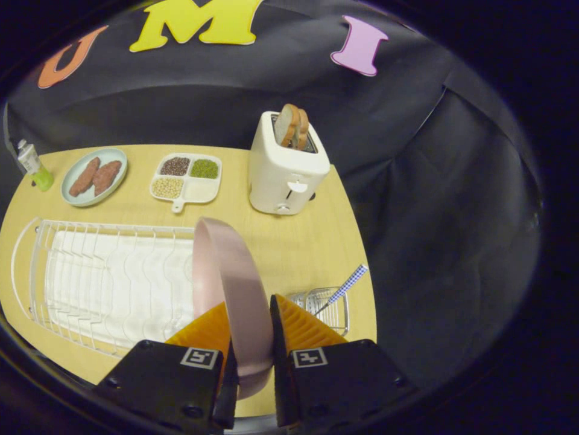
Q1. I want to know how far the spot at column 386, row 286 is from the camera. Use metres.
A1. 0.776 metres

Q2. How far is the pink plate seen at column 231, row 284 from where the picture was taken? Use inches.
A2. 3.9 inches

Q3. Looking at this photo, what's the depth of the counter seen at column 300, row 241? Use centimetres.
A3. 43.8 centimetres

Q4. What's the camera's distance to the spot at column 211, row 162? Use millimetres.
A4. 472 millimetres

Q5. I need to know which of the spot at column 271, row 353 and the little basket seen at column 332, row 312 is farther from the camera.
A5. The little basket seen at column 332, row 312

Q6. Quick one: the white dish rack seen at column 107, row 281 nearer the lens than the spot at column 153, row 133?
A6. Yes

